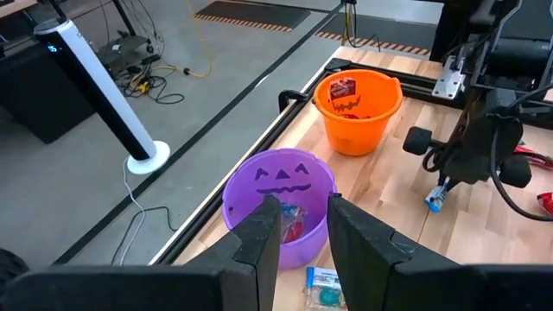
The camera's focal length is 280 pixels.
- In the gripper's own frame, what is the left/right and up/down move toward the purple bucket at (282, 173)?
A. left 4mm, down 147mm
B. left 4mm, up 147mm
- A. left 4mm, down 147mm
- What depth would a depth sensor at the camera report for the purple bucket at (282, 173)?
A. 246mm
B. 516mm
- B. 516mm
